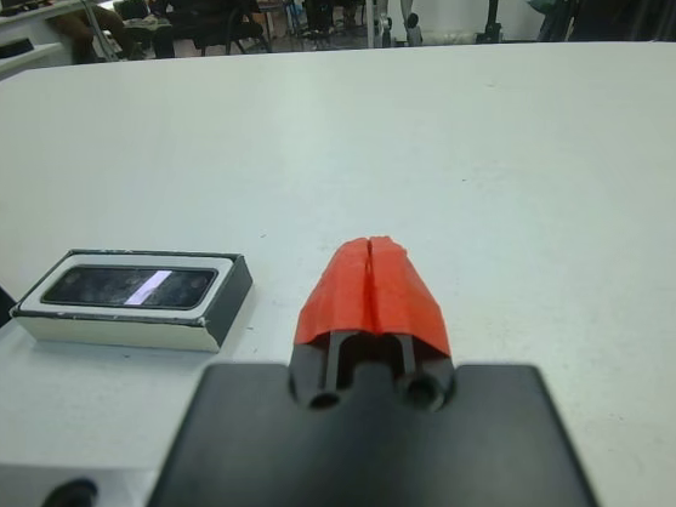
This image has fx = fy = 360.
Measured from the camera, point (15, 364) is 18.3 cm away.
In camera coordinates, point (507, 110) has a depth of 35.3 cm.
Point (486, 143) appears at a camera distance of 30.5 cm.
From the lens, point (210, 285) is about 17.9 cm away.
The distance from point (486, 143) to point (507, 110) is 7.9 cm.
From the camera's viewpoint, the closer of point (209, 250) and point (300, 127) is point (209, 250).
From the viewpoint of this photo, point (287, 67) is 58.0 cm away.
The real-world distance between point (15, 364) and point (287, 67) is approximately 52.7 cm.
